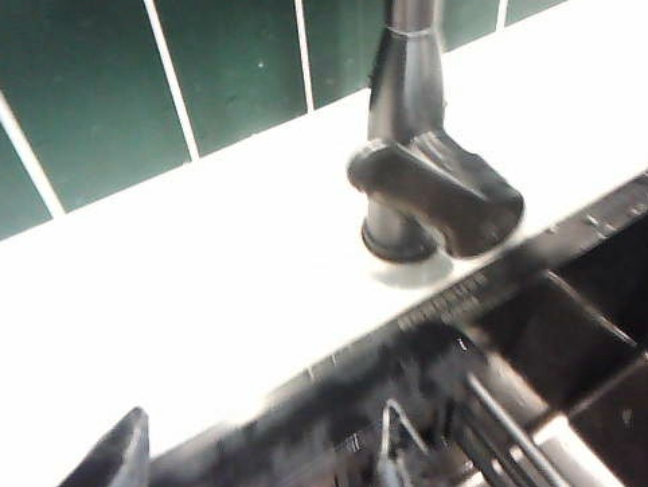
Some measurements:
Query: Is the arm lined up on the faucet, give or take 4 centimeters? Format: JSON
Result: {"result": false}
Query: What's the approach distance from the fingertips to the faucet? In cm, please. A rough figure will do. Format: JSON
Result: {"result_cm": 14}
